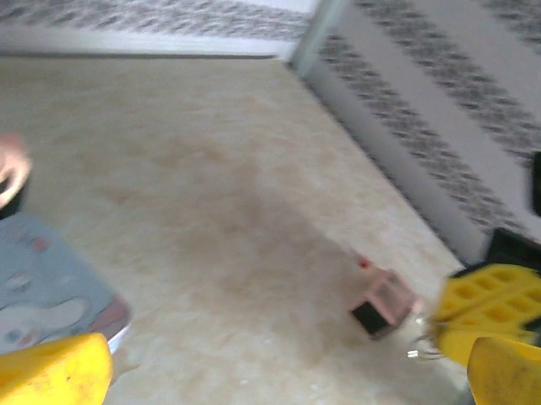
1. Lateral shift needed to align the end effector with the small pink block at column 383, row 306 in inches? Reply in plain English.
The lateral offset of the small pink block at column 383, row 306 from the gripper fingertips is 4.3 inches right.
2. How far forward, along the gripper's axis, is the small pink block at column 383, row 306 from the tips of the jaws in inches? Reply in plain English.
Along the tool axis, the small pink block at column 383, row 306 sits beyond the tool tip by 11.3 inches.
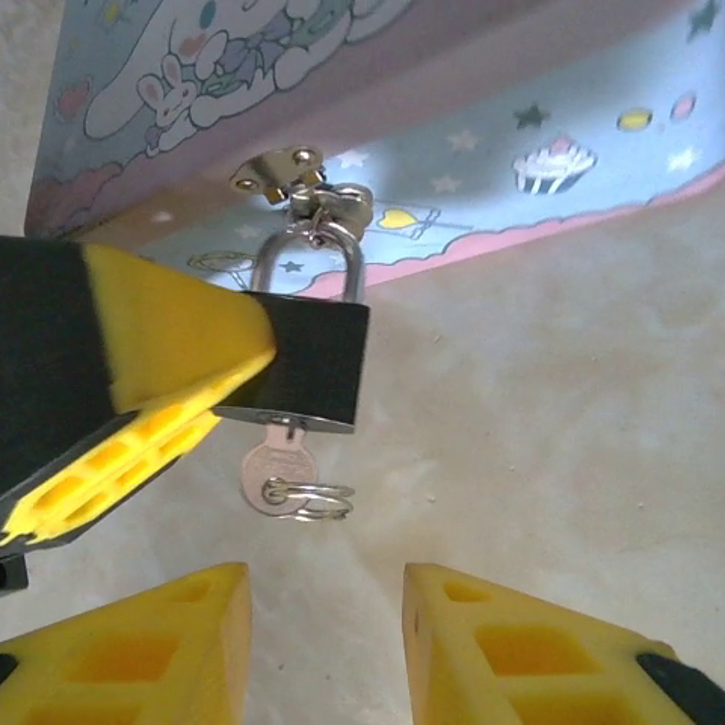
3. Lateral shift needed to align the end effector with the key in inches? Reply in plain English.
The lateral offset of the key from the gripper fingertips is 0.5 inches left.
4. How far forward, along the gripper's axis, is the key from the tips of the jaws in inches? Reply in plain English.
Along the tool axis, the key sits beyond the tool tip by 1.4 inches.
